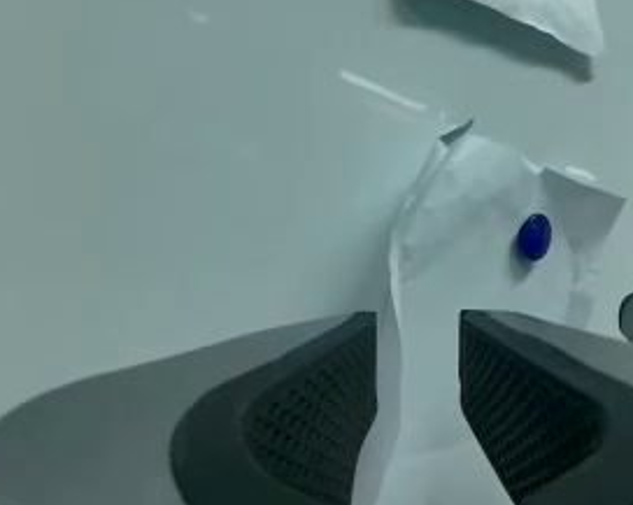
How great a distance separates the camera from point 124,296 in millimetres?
127

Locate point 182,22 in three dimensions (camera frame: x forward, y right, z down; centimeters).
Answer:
(11.1, -5.3, -7.8)

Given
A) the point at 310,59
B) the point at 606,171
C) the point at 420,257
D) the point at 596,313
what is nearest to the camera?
the point at 310,59

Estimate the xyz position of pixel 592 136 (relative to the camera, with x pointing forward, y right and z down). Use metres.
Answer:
(0.205, 0.210, -0.079)

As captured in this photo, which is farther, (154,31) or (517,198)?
(517,198)

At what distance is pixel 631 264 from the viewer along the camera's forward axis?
0.853 ft

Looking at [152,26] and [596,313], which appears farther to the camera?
[596,313]

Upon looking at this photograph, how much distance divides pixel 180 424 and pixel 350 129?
117 millimetres

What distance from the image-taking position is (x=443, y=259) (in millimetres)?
167

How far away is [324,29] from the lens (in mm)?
127

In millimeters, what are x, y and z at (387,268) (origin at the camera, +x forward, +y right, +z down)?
(159, 31, 8)

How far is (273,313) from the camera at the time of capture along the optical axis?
0.146m

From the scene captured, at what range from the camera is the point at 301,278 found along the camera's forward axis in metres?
0.147

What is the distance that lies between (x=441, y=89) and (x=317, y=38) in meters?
0.067

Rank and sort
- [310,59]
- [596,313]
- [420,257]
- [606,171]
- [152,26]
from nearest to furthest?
1. [152,26]
2. [310,59]
3. [420,257]
4. [606,171]
5. [596,313]

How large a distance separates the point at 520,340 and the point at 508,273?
0.387ft

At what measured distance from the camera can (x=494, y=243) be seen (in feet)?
0.588

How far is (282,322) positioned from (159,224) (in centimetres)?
5.9

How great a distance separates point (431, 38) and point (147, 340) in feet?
0.585

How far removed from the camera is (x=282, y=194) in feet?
0.452

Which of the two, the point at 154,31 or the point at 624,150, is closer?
the point at 154,31

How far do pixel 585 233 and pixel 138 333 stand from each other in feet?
0.874

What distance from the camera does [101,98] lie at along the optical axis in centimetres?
11.0
